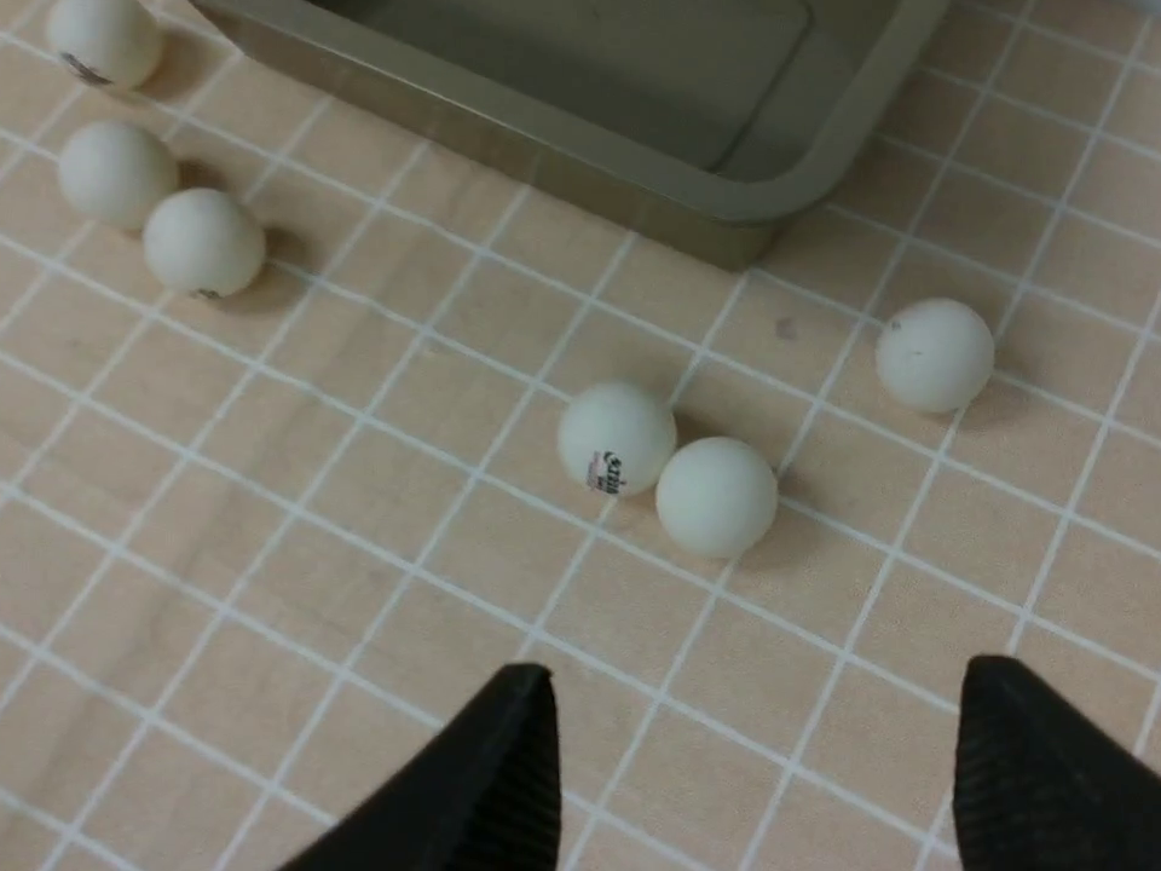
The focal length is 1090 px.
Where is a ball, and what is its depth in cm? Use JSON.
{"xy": [716, 491], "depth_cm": 34.5}
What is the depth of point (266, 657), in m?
0.363
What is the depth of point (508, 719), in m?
0.100
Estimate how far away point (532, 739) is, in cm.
10.3
